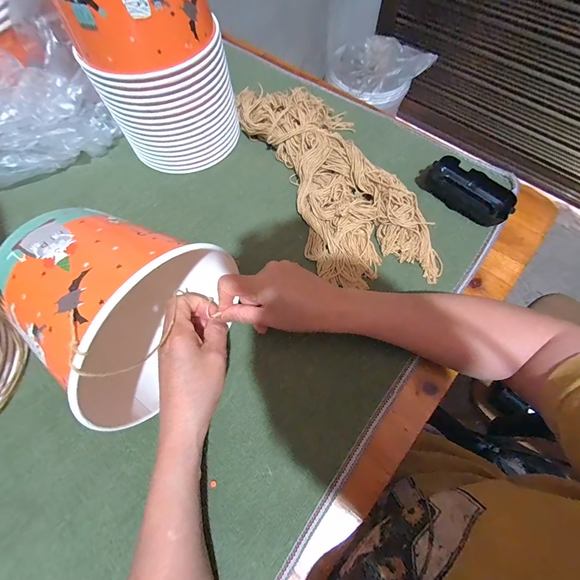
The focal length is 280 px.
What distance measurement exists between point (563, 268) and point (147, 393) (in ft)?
4.961

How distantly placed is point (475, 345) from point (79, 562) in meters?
0.406

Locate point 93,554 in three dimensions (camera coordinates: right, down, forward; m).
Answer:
(-0.172, 0.232, 0.246)

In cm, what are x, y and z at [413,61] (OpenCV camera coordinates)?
(44.2, -81.9, 100.8)

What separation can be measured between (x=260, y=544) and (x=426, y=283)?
0.315m

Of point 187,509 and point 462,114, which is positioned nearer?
point 187,509

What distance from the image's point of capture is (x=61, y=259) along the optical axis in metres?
0.198

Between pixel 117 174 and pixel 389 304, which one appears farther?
pixel 117 174

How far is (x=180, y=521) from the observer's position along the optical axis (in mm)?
210

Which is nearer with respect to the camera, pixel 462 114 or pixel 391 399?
pixel 391 399

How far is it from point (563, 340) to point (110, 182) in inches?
22.81

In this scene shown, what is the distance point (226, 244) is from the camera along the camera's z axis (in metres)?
0.369

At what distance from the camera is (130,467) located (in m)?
0.270

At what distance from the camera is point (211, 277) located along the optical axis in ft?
1.107

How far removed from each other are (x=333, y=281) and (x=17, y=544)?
386 mm

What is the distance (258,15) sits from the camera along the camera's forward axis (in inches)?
31.76

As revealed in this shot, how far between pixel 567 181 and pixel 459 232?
4.234 ft

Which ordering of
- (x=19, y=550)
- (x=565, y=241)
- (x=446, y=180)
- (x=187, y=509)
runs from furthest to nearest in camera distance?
(x=565, y=241) > (x=446, y=180) > (x=19, y=550) > (x=187, y=509)

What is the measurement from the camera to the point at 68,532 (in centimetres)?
25.3

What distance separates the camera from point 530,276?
3.723 feet

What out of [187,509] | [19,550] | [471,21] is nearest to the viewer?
[187,509]

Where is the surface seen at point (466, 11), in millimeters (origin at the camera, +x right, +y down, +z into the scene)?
(662, -1042, 1054)

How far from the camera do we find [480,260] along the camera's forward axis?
0.353m
